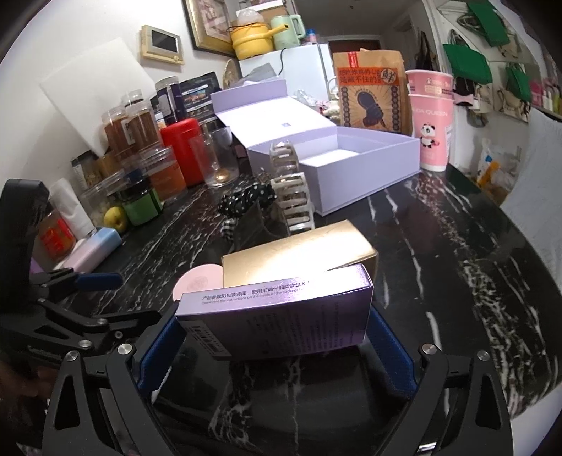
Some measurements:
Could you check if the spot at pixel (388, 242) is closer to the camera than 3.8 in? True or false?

false

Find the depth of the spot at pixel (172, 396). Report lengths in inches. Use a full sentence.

The spot at pixel (172, 396) lies at roughly 3.9 in from the camera.

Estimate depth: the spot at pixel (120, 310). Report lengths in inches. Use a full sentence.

The spot at pixel (120, 310) appears at a camera distance of 6.9 in.

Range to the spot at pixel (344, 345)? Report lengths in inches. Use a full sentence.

The distance between the lens and the spot at pixel (344, 345) is 4.1 in.

